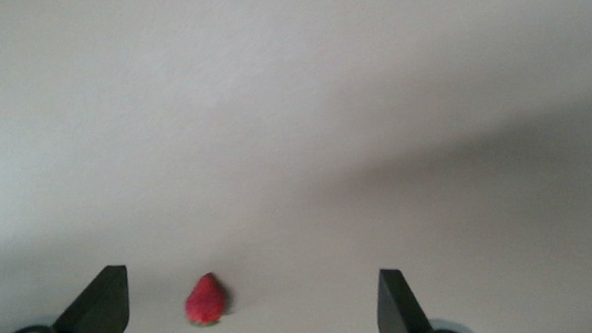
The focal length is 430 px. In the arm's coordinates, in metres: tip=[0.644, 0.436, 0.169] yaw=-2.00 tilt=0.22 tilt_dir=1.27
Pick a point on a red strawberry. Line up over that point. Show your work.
Red strawberry: at (207, 302)
Going straight down, the gripper lands at: (316, 167)
Error right in the picture ≈ -0.084 m
Error up in the picture ≈ -0.109 m
Picture right, in the arm's axes = (cos(yaw), sin(yaw)) = (cos(-2.00), sin(-2.00)) = (-0.416, -0.909)
Picture up, in the arm's axes = (-sin(yaw), cos(yaw)) = (0.909, -0.416)
Move = error right × picture right + error up × picture up = -0.084 × (-0.416, -0.909) + (-0.109) × (0.909, -0.416) = (-0.064, 0.122) m
New position = tip + move = (0.644, 0.436) + (-0.064, 0.122) = (0.580, 0.558) m
Distance to move = √((-0.064)² + 0.122²) = 0.138 m
Already lined up (within 0.02 m)? 0.138 ≥ 0.02, so no
